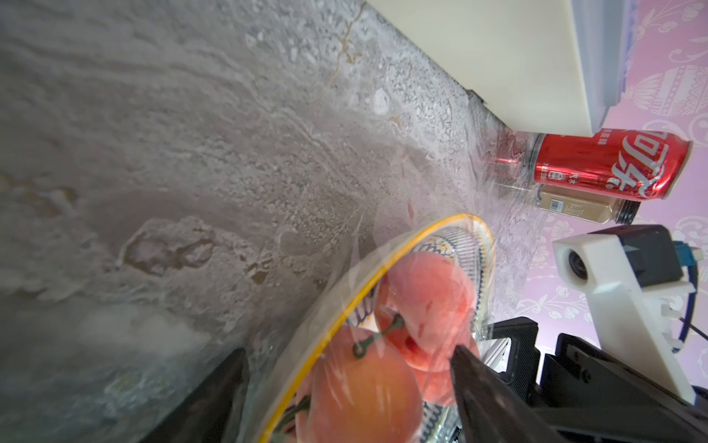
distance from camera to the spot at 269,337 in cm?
10.4cm
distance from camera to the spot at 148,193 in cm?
6.4cm
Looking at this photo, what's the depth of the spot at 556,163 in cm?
28.3cm
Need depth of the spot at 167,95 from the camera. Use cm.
6.1cm
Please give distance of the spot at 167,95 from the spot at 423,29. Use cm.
9.5cm
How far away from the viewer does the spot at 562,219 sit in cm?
56.4cm
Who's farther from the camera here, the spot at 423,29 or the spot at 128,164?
the spot at 423,29
